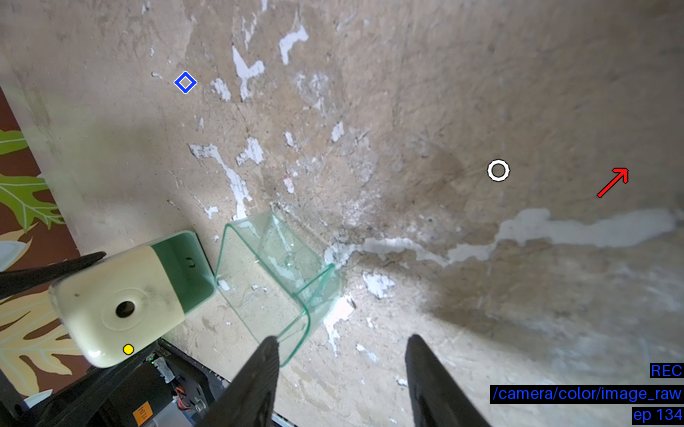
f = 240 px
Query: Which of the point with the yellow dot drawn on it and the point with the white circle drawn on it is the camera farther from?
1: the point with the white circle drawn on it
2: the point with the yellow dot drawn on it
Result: 2: the point with the yellow dot drawn on it
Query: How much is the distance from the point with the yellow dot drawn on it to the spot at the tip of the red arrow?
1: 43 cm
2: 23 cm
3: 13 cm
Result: 2: 23 cm
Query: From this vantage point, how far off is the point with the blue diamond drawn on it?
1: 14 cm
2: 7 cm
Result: 1: 14 cm
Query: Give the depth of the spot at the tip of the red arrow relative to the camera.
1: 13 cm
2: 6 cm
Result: 2: 6 cm
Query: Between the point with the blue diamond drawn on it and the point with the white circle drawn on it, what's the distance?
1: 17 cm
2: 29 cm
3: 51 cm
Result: 1: 17 cm
